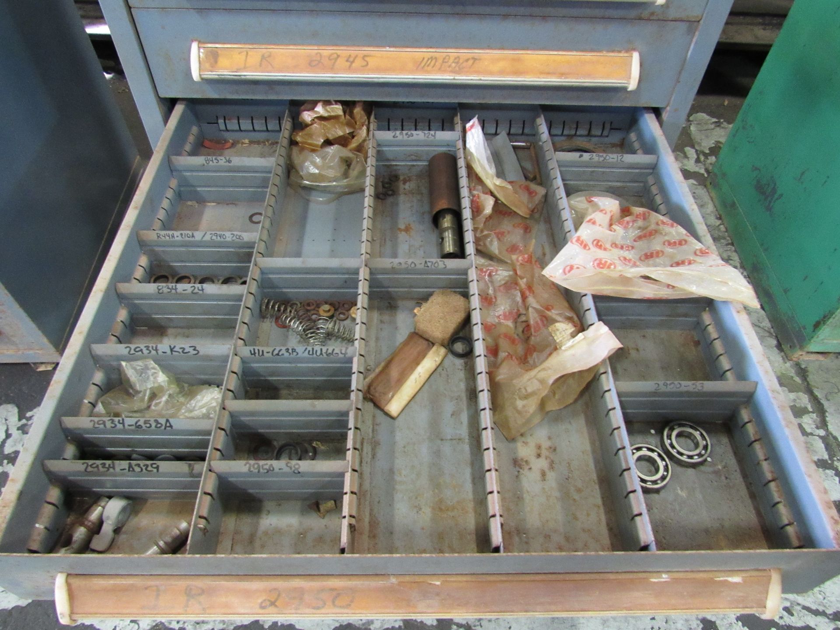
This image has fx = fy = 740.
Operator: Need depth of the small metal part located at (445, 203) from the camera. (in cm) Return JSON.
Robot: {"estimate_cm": 89.8}
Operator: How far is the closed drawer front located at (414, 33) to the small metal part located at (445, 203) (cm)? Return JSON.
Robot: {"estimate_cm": 19.8}
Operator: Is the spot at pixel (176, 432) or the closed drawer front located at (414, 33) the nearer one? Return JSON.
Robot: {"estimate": "spot at pixel (176, 432)"}
